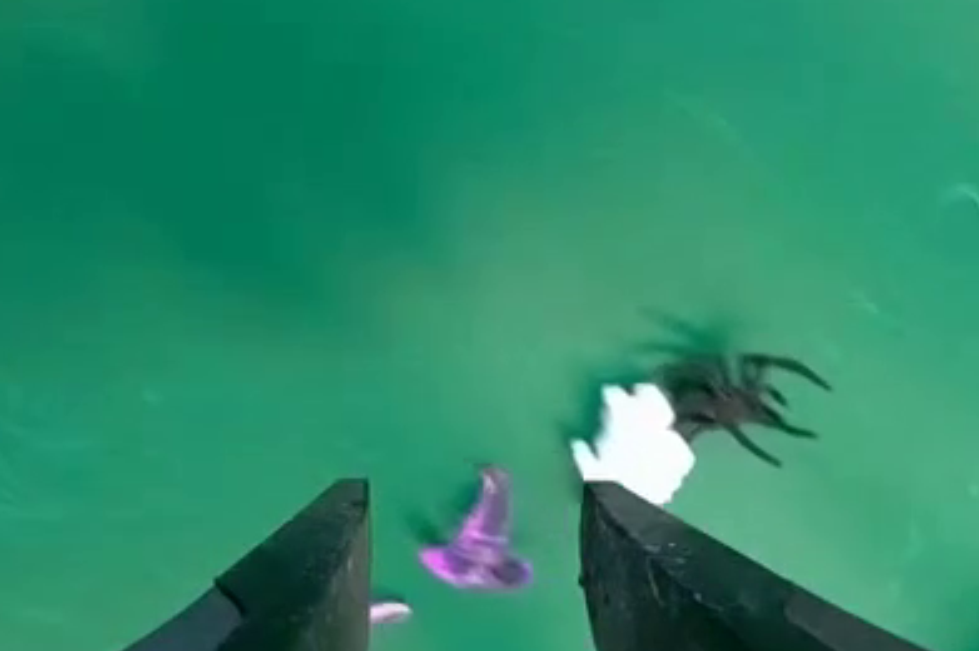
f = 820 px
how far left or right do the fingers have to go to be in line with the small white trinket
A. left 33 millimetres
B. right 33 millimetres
B.
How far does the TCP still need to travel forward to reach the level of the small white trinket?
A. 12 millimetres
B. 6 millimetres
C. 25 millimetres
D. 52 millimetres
D.
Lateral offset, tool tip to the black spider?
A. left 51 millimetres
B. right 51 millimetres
B.
